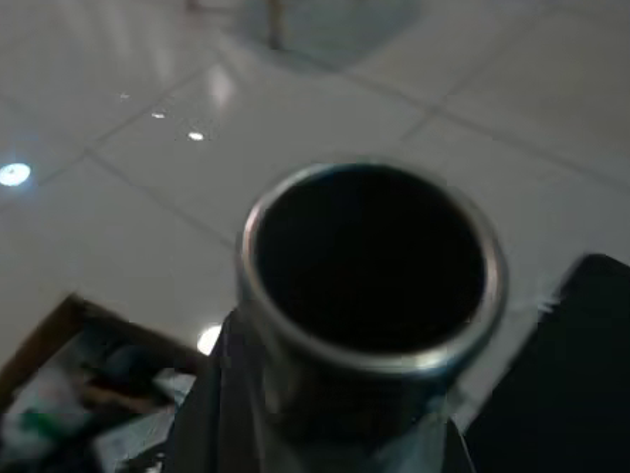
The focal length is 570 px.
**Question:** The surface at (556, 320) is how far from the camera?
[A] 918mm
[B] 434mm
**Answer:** A

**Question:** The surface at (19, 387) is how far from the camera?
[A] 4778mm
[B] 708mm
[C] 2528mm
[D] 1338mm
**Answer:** B

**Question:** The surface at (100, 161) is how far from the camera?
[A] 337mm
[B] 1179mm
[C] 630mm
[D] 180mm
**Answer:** B

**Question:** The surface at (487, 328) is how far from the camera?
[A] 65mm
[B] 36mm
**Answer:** A

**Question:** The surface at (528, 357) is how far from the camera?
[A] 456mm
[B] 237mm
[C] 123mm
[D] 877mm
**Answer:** D

